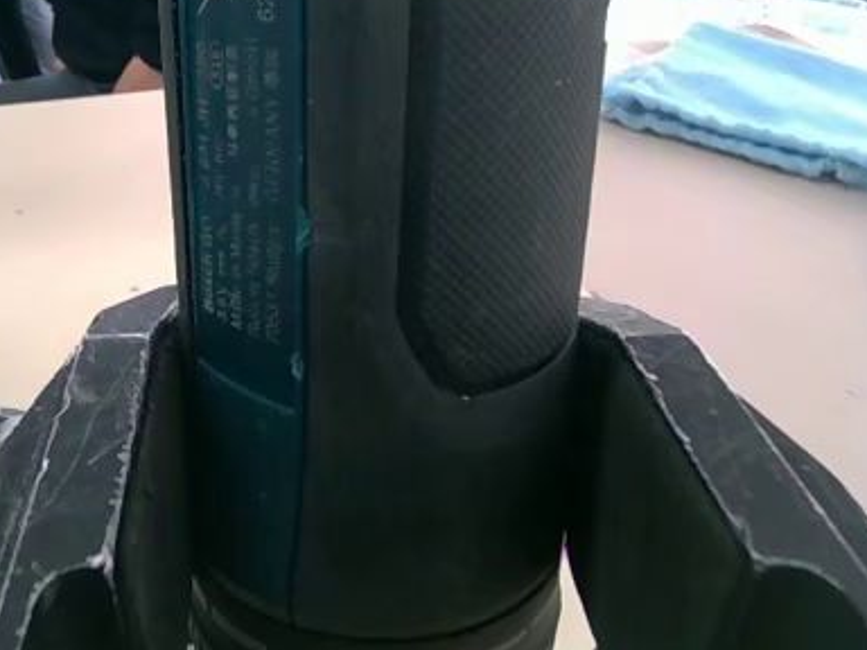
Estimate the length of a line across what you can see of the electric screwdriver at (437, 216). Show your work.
Real size ≈ 3.2 cm
Endpoints: (179, 216), (585, 216)
Size in the image = 585 − 179 = 406 px
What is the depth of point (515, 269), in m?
0.068
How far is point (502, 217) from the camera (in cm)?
6.6
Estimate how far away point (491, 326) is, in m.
0.069
